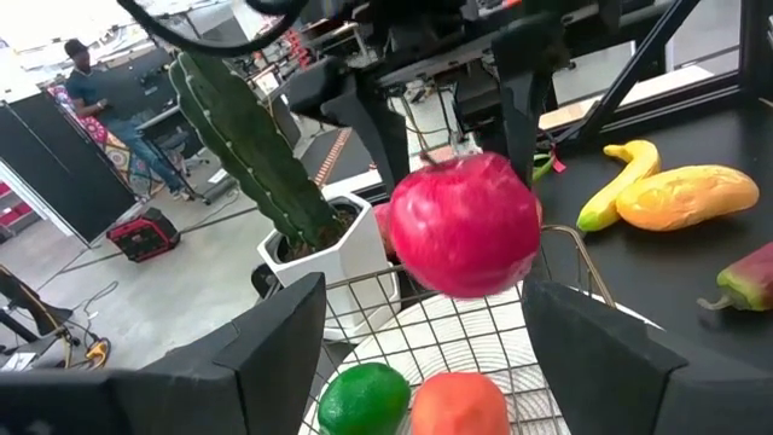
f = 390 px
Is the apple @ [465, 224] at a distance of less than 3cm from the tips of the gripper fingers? No.
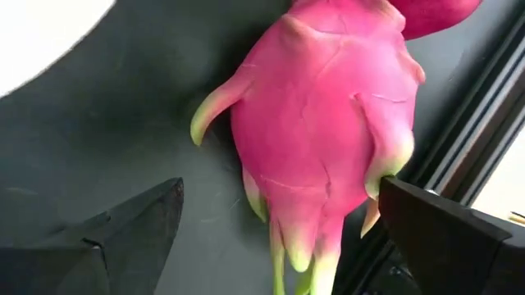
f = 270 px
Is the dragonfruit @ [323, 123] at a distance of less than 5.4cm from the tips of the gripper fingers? Yes.
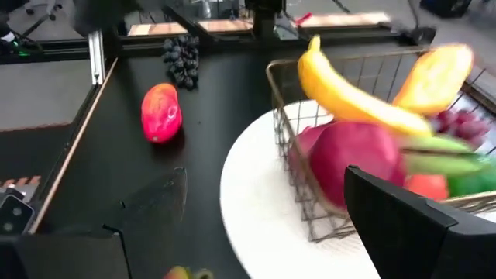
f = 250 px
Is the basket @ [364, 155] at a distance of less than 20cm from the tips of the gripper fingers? Yes.
